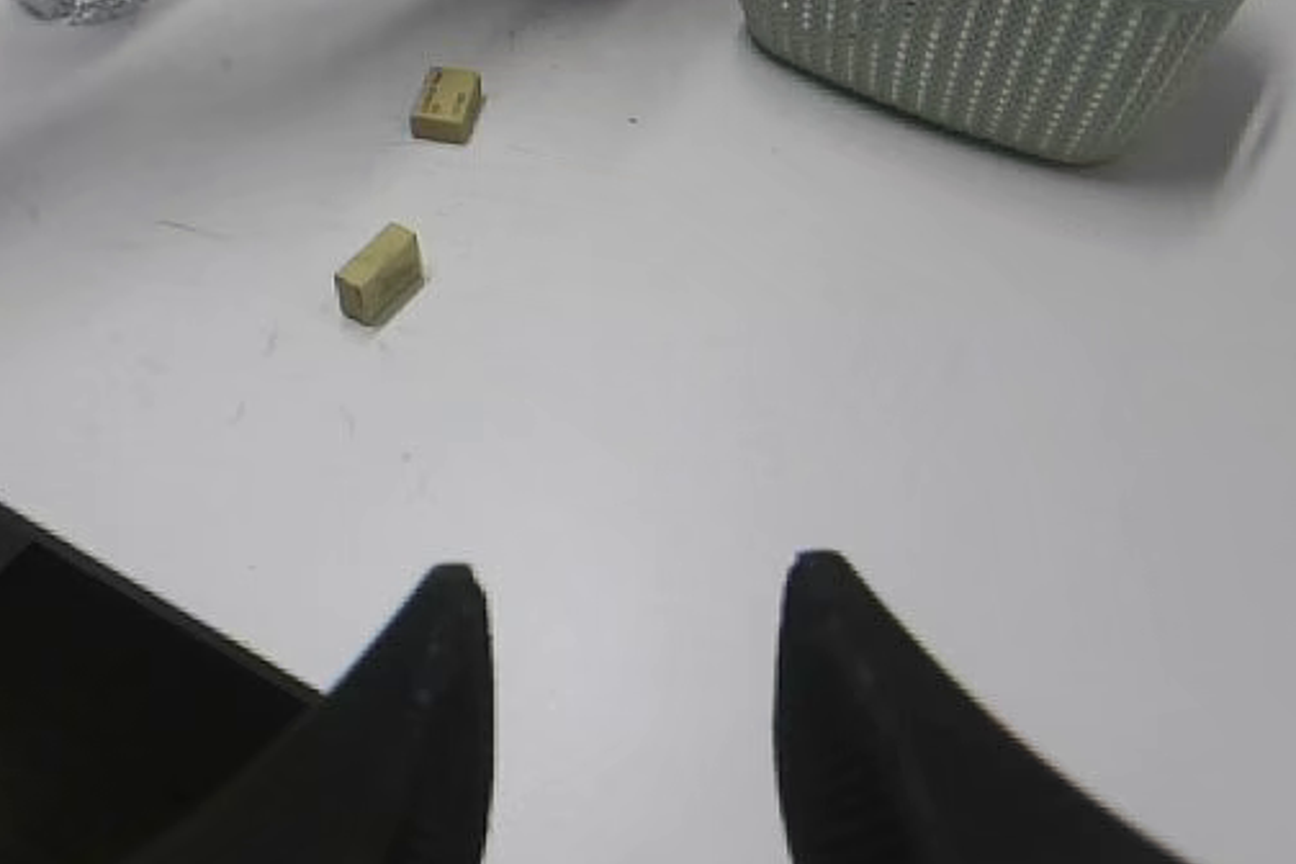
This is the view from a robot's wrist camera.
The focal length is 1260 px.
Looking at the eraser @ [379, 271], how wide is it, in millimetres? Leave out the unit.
36
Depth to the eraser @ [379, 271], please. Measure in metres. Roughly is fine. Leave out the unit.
0.43
